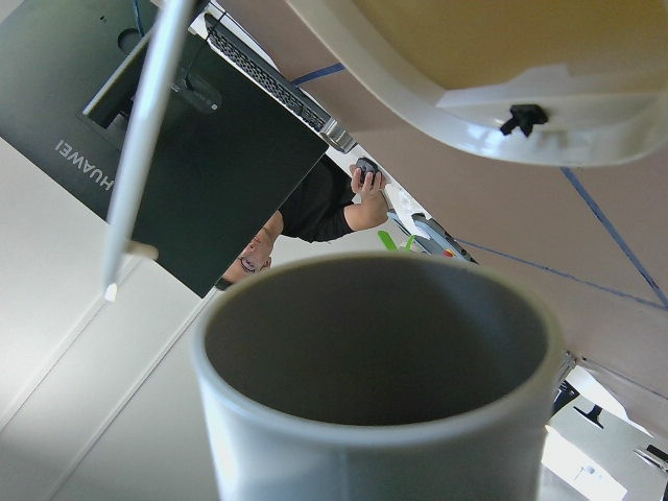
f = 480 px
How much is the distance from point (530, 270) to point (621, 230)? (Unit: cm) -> 31.0 centimeters
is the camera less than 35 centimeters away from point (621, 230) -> No
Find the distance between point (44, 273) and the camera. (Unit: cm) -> 242.1 centimeters
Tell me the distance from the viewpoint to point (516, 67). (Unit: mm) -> 167 millimeters
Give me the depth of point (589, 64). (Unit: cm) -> 14.0 centimeters
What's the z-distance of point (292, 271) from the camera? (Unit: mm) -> 143 millimeters
